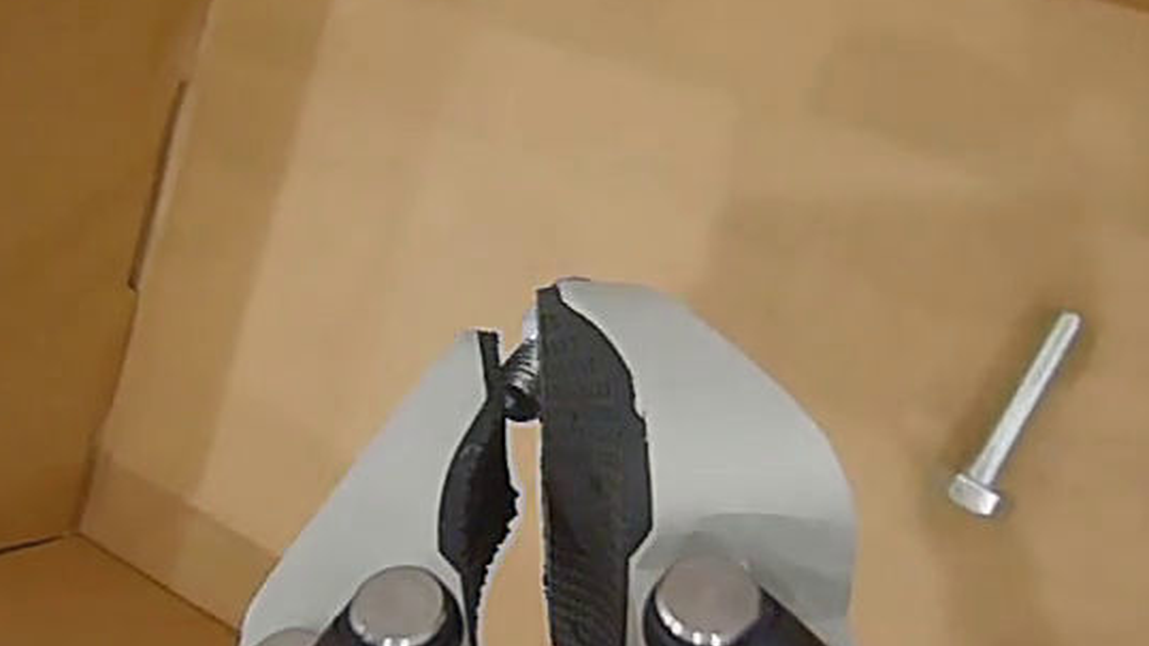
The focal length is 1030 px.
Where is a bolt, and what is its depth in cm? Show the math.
Pixel: (1011, 416)
Edge pixels: (966, 512), (1066, 312)
Span in the image = sqrt((1066 - 966)^2 + (512 - 312)^2) = 224 px
Physical span ≈ 4.0 cm
Distance = focal length * physical span / span in the image = 1030 * 4.0 / 224 = 18.4 cm
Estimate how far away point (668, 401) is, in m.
0.104
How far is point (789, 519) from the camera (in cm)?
9.7
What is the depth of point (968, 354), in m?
0.195
